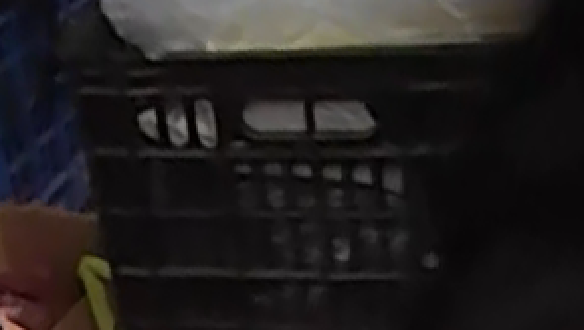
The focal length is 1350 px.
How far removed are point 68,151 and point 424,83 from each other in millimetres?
273

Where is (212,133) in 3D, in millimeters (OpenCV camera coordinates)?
(-52, -21, 883)

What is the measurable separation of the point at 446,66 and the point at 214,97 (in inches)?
6.33

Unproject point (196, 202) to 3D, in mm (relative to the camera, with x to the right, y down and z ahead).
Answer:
(-64, 25, 912)

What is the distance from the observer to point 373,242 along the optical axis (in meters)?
0.92

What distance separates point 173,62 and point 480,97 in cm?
20.5

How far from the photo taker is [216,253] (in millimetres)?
975

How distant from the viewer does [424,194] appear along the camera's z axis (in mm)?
873

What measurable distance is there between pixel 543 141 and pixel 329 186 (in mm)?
167

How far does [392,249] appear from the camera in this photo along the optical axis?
909mm

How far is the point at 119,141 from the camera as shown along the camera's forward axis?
905mm

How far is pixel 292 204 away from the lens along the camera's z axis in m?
0.91

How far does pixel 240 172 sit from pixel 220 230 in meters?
0.08

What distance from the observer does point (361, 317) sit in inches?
37.40

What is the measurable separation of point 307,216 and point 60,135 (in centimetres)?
18.4

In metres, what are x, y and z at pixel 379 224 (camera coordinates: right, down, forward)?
(0.059, 0.040, 0.905)

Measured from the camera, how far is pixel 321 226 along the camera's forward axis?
0.92m

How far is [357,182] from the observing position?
88.4 centimetres
